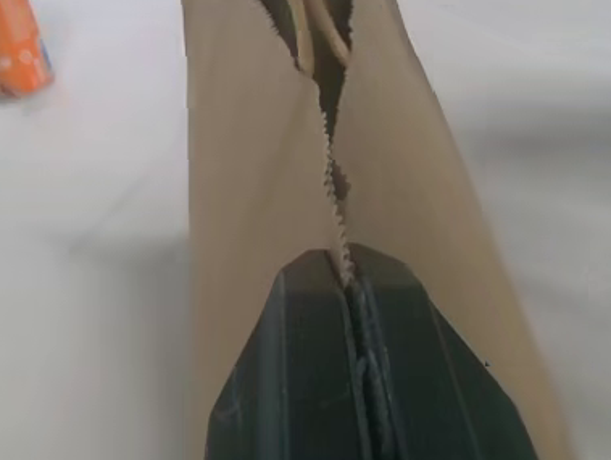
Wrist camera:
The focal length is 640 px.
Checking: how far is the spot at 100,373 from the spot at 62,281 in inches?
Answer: 2.6 inches
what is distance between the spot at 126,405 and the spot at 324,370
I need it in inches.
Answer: 7.1 inches
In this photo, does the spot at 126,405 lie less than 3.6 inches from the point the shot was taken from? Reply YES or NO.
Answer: NO
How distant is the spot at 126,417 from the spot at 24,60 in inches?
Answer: 13.0 inches
